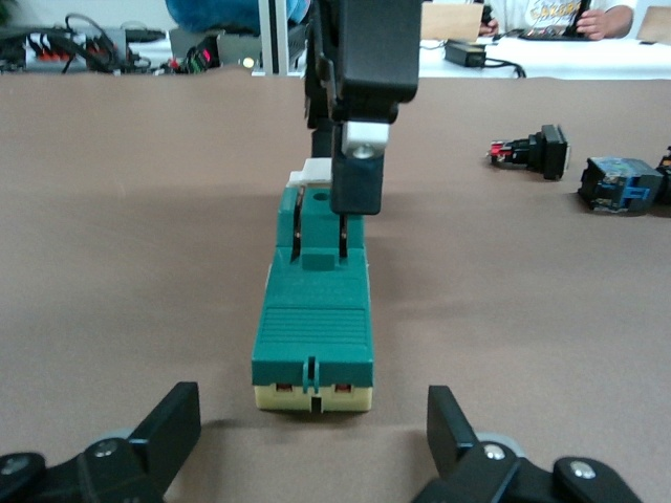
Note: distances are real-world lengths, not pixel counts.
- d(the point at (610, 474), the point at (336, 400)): 8.5 cm.
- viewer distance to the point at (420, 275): 22.8 cm.
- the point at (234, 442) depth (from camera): 14.3 cm.
